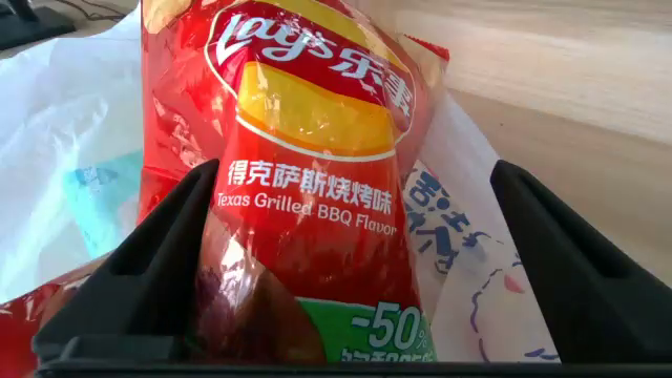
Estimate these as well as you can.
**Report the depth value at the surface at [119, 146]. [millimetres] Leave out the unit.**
223

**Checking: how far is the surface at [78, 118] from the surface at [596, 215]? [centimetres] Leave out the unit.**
43.9

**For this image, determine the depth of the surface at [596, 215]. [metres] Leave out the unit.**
0.328

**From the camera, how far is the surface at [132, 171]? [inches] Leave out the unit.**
8.1

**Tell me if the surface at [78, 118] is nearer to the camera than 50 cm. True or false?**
True

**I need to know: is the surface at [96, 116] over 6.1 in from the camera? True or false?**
True

